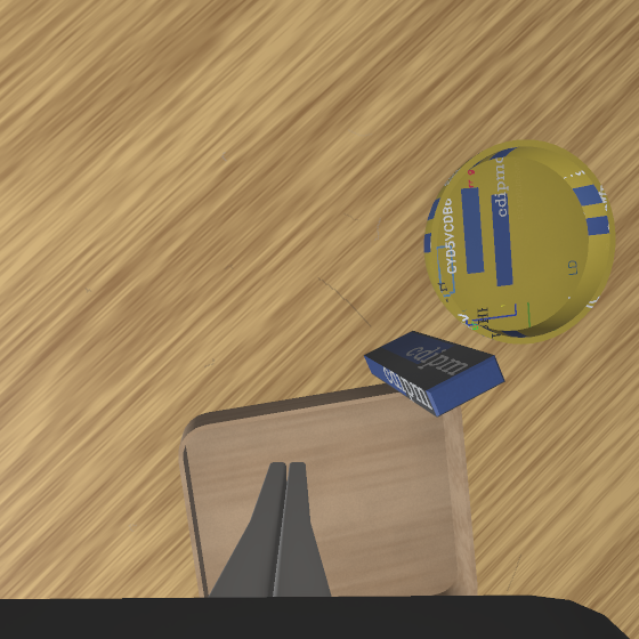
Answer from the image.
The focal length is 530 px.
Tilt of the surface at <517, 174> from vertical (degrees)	90
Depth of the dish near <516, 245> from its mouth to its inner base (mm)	11
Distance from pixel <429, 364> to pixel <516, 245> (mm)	83
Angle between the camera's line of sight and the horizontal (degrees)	78
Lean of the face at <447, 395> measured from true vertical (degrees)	90
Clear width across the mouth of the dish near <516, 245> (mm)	75
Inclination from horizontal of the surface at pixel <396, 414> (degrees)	0
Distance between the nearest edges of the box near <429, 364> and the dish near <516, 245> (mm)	15
